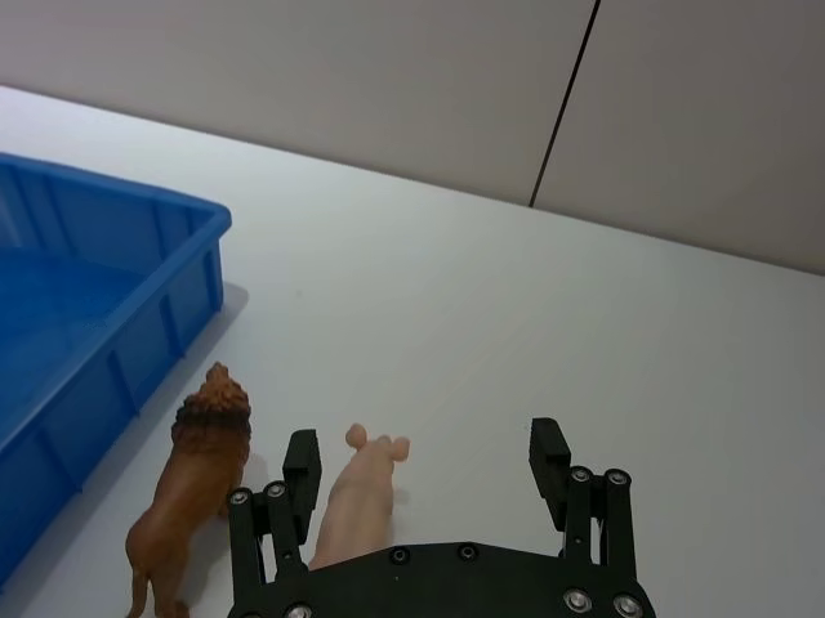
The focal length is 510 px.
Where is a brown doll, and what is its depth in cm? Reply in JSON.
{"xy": [210, 430], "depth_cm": 21.3}
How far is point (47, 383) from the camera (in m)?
0.205
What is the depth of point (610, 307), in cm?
42.3
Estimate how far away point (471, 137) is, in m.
0.507
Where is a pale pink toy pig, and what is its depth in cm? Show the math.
Position in the image: (359, 507)
Edge pixels: (330, 495), (391, 512)
Span in the image = √((391 − 330)² + (512 − 495)²) = 63 px
Actual span ≈ 2.7 cm
Depth = focal length × actual span / span in the image = 510 × 2.7 / 63 = 21.9 cm
